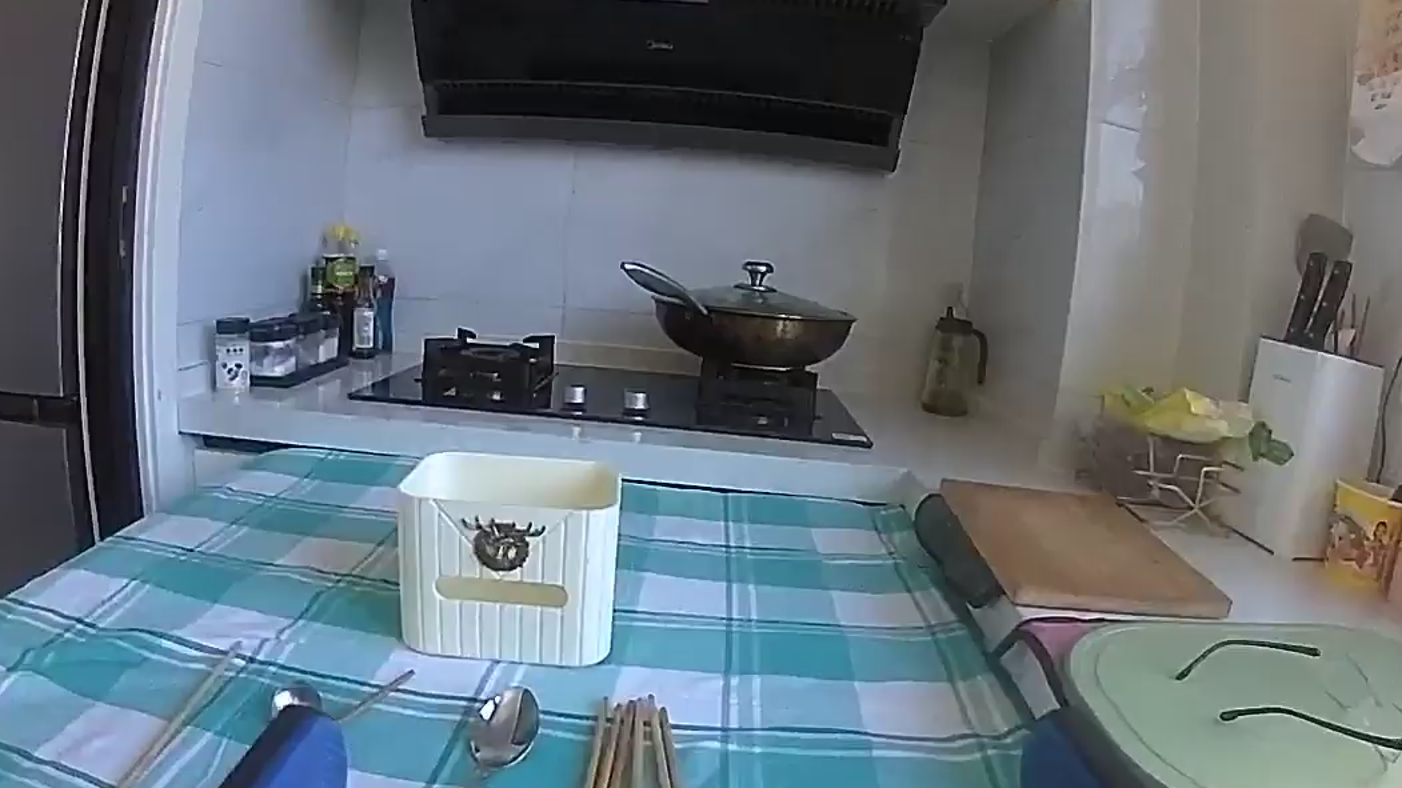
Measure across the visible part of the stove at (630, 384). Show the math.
Actual size ~ 69.2 cm
Edge pixels: (421, 365), (843, 405)
Apparent size = sqrt((843 - 421)**2 + (405 - 365)**2) = 424 px
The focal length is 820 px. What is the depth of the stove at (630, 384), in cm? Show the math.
Depth = focal length * actual size / apparent size = 820 * 69.2 / 424 = 133.8 cm
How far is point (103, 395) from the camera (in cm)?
96.5
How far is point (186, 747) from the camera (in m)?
0.423
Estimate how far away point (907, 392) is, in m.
1.564
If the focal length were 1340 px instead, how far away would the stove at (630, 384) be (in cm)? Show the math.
Depth = focal length * actual size / apparent size = 1340 * 69.2 / 424 = 218.7 cm
